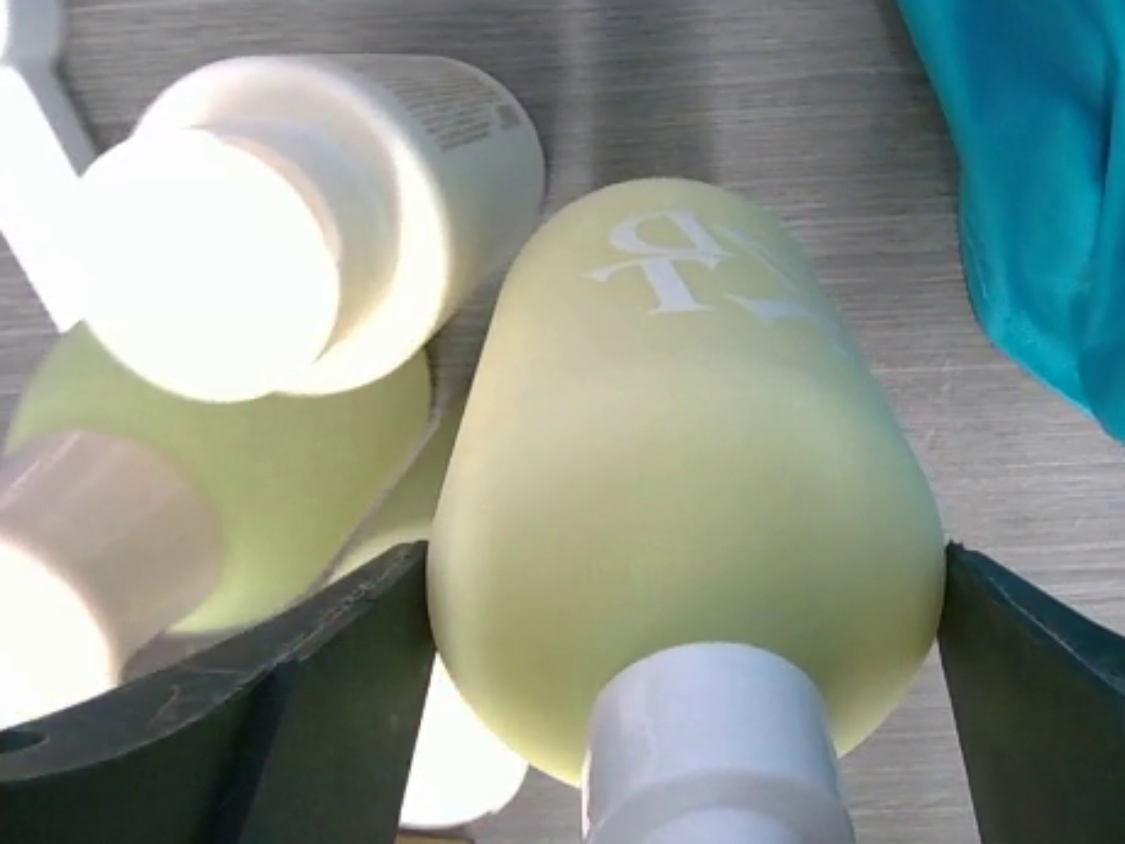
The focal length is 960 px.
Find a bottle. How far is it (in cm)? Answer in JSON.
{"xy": [299, 216], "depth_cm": 16.2}
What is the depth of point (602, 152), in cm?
30.5
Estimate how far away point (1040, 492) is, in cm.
34.9
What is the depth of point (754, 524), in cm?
12.3
